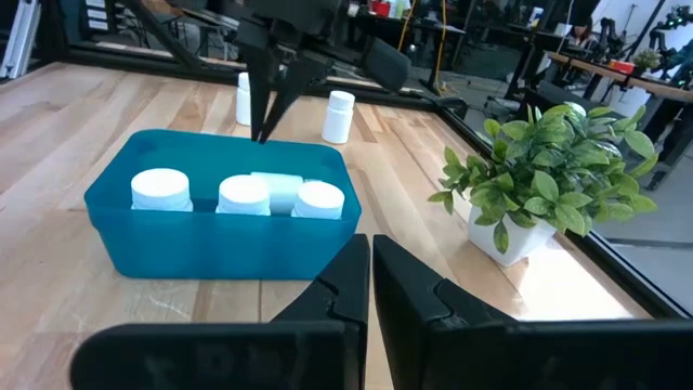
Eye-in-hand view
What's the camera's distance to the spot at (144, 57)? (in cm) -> 65.1
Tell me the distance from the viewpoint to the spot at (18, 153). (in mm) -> 358
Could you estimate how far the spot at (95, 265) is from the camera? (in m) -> 0.258
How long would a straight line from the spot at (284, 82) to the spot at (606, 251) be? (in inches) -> 15.0
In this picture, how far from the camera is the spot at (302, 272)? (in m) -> 0.271
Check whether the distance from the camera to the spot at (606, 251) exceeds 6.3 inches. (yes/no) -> Yes
